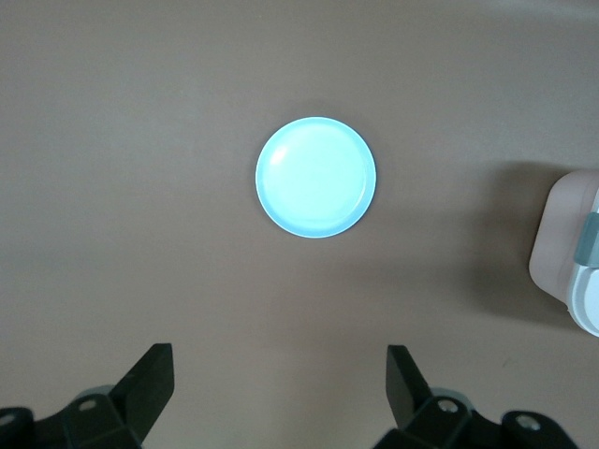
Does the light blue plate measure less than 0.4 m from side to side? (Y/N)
Y

